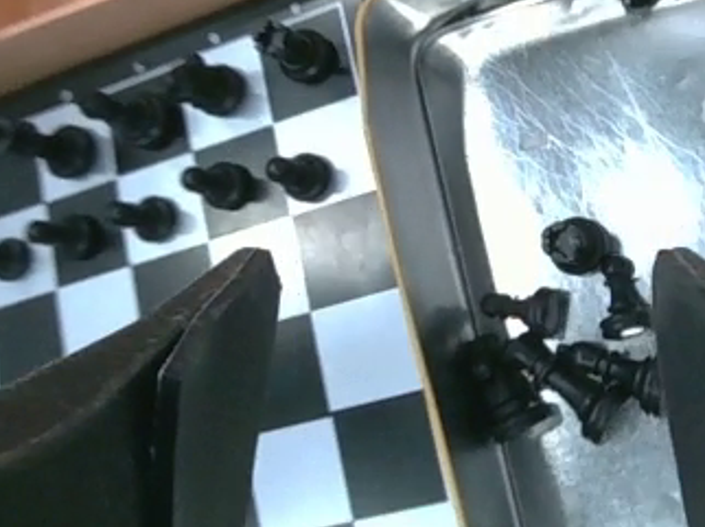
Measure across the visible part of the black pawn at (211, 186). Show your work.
True span ≈ 2.3 cm
Edges: (185, 186), (255, 186)
Span in the image = 255 - 185 = 70 px
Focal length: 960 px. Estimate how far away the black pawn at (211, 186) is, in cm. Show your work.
Distance from the camera = focal length * true span / span in the image = 960 * 2.3 / 70 = 31.5 cm
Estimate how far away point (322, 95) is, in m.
0.31
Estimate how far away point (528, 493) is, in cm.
28.1
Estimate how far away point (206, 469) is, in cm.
11.0
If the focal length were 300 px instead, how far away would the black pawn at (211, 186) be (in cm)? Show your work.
Distance from the camera = focal length * true span / span in the image = 300 * 2.3 / 70 = 9.9 cm
